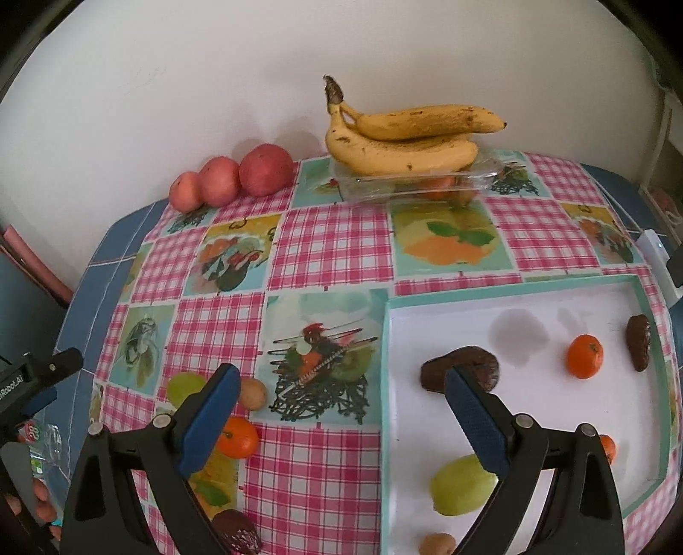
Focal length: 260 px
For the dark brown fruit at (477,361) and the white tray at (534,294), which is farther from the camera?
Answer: The white tray.
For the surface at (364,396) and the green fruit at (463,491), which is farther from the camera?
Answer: The surface at (364,396).
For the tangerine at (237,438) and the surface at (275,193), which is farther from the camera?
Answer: The surface at (275,193).
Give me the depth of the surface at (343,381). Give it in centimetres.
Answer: 20.0 cm.
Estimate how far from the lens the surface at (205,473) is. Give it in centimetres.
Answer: 17.1 cm.
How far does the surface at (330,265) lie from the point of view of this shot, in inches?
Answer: 10.0 in.
